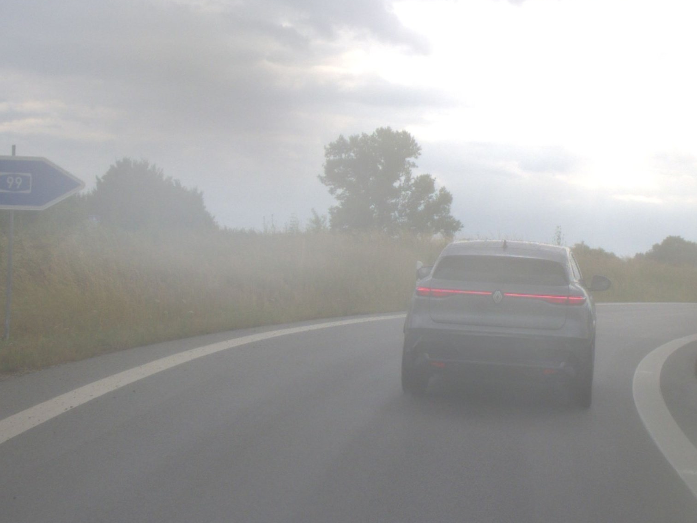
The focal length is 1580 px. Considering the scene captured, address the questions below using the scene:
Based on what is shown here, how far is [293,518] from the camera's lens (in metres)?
8.25

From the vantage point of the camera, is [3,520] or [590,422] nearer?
[3,520]

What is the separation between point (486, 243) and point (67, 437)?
173 inches

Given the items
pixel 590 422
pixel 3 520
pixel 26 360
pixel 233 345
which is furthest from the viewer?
pixel 233 345

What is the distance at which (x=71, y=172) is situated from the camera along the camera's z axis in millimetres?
22737

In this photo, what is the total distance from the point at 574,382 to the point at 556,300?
72 cm

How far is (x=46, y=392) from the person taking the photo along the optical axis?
13382 mm

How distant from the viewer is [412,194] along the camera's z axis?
13.7 m

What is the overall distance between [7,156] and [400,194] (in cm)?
1058

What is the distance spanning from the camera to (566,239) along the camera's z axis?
13.6m

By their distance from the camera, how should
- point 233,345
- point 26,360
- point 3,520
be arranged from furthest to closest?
point 233,345 > point 26,360 > point 3,520

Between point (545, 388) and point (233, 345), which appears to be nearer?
point (545, 388)

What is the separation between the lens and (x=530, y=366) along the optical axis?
13.5 metres

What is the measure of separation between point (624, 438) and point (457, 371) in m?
1.52

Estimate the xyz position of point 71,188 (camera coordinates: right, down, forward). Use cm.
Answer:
(-397, -103, 2273)

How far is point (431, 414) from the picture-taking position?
13573 millimetres

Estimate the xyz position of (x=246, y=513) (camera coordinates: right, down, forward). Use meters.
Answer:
(-0.54, 1.33, 8.42)

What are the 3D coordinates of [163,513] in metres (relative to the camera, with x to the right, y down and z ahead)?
(-0.98, 1.32, 8.34)

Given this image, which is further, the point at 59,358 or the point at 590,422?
the point at 59,358

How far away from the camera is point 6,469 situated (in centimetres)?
941

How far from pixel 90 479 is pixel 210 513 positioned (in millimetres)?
1225

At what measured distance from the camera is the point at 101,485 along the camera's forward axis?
9007 mm

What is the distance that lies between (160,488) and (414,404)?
488 cm
